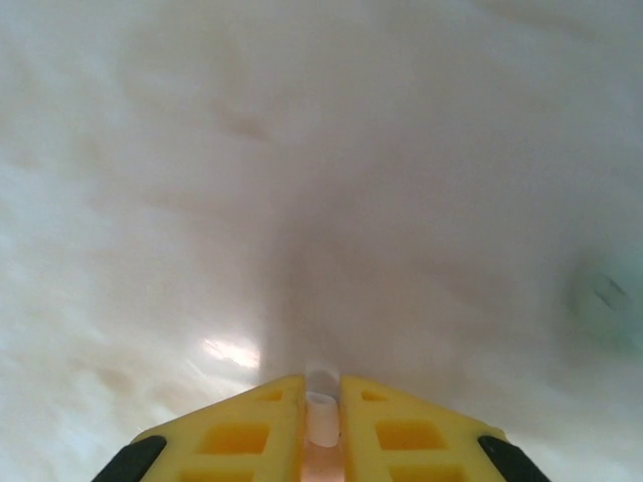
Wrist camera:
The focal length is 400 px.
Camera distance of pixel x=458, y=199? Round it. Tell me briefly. Judging by eye, pixel x=458, y=199 is 3 inches from the camera.
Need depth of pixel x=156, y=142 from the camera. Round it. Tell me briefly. Judging by eye, pixel x=156, y=142 is 3 inches from the camera.
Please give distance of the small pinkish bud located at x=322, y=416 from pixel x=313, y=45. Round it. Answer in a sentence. From the small pinkish bud located at x=322, y=416 to pixel x=313, y=45 it is 3 inches.
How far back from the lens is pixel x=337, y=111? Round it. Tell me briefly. In camera coordinates, pixel x=337, y=111 has a depth of 3 inches.
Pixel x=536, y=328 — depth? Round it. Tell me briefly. The depth of pixel x=536, y=328 is 3 inches.
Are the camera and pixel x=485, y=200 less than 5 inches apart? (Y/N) Y
